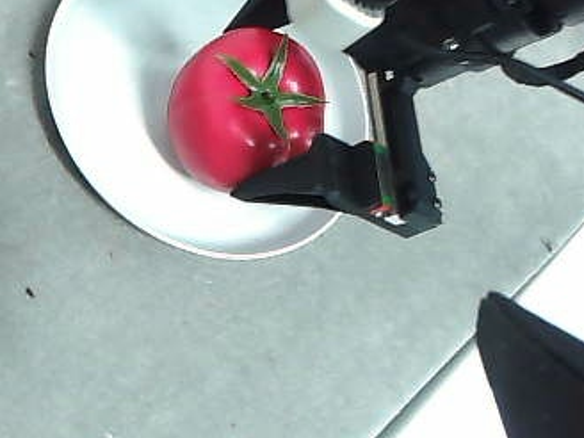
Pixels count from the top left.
With the plate at (155, 0) as the reference, the tomato at (246, 98) lies to the right in the picture.
The plate at (155, 0) is the target; the vertical direction the tomato at (246, 98) needs to travel in the image is up.
